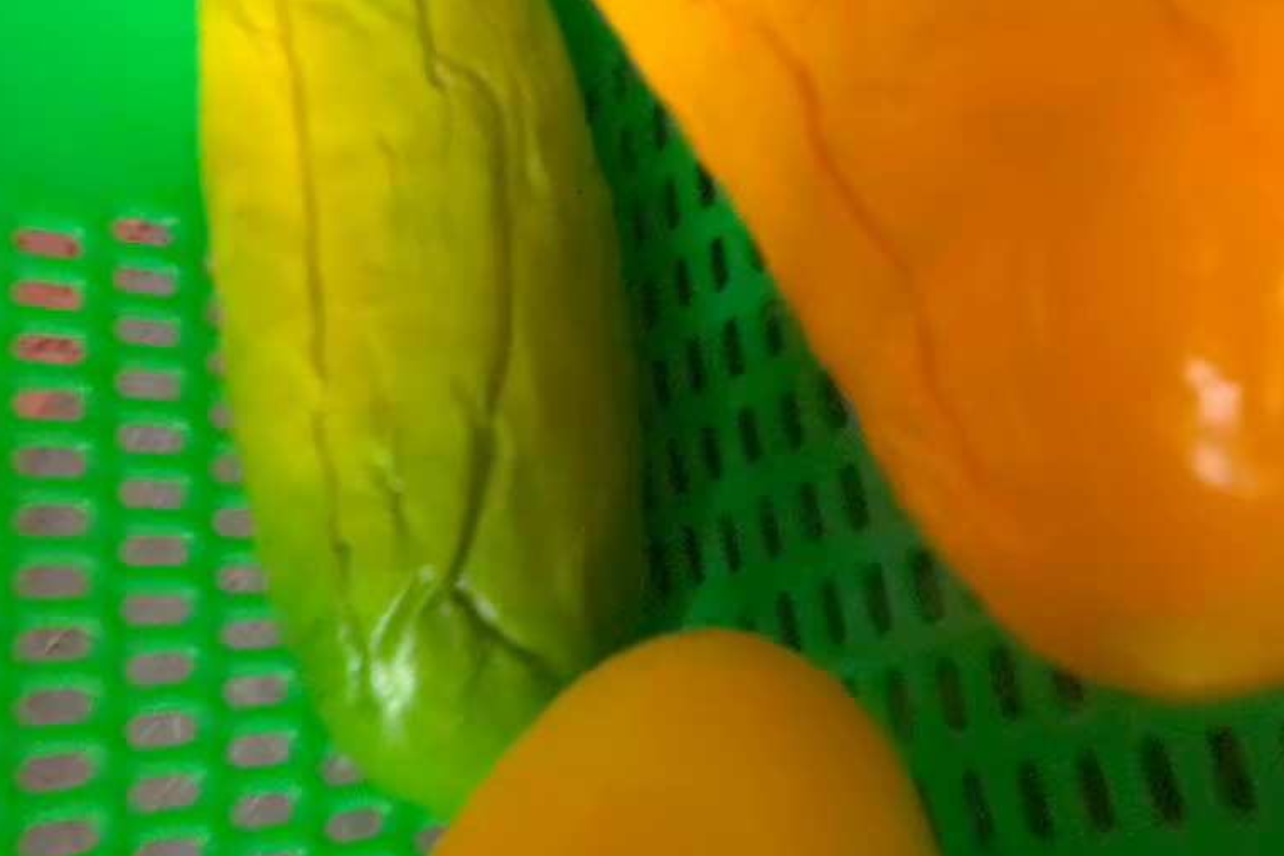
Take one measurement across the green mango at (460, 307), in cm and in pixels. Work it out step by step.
Real size ≈ 4.7 cm
Opposite edges: (220, 338), (621, 288)
Apparent size = √((621 - 220)² + (338 - 288)²) = 404 px
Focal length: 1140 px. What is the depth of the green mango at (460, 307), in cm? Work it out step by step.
Depth = focal length · real size / apparent size = 1140 · 4.7 / 404 = 13.3 cm
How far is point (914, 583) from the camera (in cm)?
13.0
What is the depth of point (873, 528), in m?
0.13
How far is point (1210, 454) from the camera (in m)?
0.07
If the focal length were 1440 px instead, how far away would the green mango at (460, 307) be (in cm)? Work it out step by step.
Depth = focal length · real size / apparent size = 1440 · 4.7 / 404 = 16.8 cm
